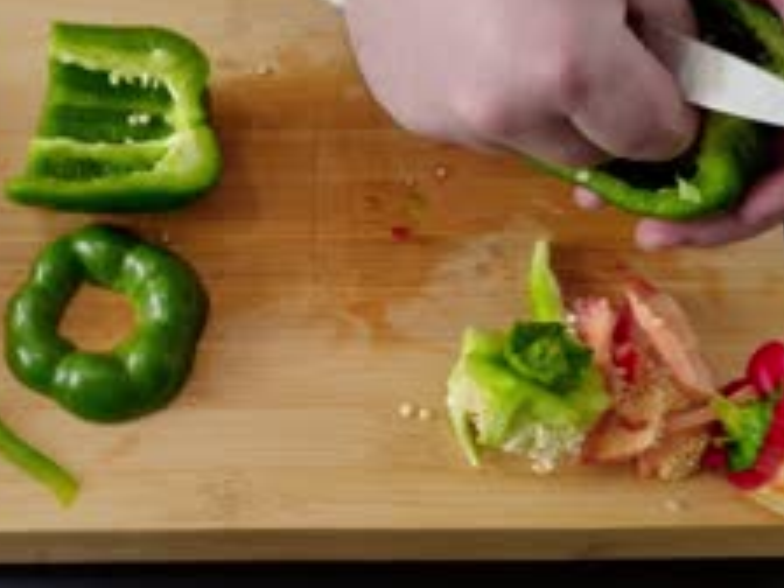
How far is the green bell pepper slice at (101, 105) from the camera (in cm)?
67.9
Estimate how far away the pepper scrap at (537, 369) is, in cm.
59.1
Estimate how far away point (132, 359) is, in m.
0.635
